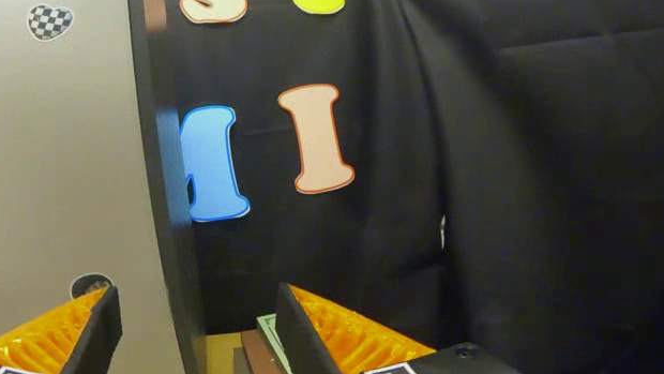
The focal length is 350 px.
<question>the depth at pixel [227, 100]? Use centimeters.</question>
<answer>78.5</answer>
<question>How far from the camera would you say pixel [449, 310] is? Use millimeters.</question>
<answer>878</answer>
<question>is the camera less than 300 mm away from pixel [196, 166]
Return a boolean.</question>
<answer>false</answer>
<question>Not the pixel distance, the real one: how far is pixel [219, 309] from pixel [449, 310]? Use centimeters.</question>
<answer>63.2</answer>
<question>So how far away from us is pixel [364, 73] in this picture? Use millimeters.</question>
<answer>915</answer>
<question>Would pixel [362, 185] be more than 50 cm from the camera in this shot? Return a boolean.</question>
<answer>true</answer>
